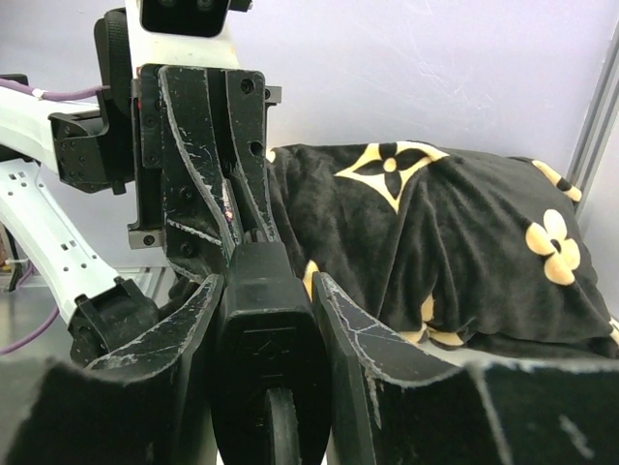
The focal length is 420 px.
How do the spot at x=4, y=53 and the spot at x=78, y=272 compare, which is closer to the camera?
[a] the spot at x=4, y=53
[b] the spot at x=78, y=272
[b] the spot at x=78, y=272
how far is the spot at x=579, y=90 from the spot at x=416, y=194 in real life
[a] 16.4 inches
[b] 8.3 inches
[a] 16.4 inches
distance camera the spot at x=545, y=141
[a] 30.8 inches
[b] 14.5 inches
[a] 30.8 inches
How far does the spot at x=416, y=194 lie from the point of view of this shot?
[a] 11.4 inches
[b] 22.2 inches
[b] 22.2 inches
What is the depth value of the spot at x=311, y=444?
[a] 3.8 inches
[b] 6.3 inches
[a] 3.8 inches
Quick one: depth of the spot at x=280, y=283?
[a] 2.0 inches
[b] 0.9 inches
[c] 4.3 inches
[c] 4.3 inches
